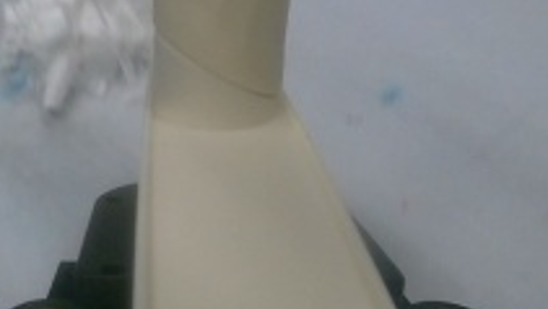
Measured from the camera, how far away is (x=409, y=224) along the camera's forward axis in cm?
21.3

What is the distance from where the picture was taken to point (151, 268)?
7.6cm

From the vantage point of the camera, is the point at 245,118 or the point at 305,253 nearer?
the point at 305,253

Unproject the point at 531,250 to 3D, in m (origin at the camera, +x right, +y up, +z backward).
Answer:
(0.084, -0.033, -0.203)

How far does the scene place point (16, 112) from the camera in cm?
27.5

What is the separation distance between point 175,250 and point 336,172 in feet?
0.516

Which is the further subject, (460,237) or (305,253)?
(460,237)

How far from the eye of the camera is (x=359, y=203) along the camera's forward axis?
0.724 ft

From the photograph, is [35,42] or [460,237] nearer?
[460,237]

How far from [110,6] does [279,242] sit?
285 millimetres

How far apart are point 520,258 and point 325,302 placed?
14.7cm

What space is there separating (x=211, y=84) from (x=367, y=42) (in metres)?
0.190

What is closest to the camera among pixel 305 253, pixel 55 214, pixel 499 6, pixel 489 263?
pixel 305 253

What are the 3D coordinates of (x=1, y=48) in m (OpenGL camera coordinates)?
(-0.159, 0.064, -0.316)

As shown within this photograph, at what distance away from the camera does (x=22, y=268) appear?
0.684ft

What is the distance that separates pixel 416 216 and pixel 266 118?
0.391 feet

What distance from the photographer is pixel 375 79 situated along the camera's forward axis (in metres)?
0.267

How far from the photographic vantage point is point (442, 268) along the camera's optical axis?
0.200 metres

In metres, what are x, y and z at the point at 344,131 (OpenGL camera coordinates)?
(0.028, 0.009, -0.247)

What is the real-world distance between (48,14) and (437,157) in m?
0.239

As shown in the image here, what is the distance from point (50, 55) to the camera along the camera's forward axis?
305 millimetres

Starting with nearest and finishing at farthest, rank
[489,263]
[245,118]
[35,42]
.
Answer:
[245,118]
[489,263]
[35,42]

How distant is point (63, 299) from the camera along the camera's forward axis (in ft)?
0.238
